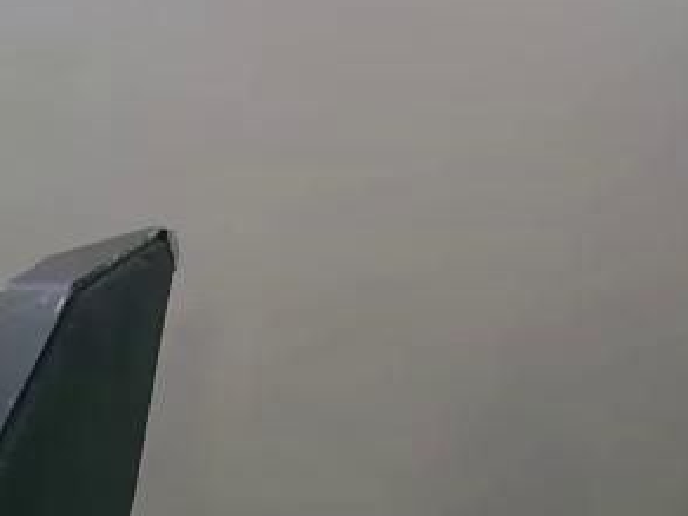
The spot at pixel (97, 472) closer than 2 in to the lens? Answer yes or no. No.
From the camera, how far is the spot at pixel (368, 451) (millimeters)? ~110 mm.
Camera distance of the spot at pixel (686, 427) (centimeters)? ~10.5 cm.
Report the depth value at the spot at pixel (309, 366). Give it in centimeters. ~11.9 cm.
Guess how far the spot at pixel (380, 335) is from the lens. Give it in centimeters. ~12.2 cm.
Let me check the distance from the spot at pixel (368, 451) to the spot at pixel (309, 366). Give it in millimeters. ~15 mm.
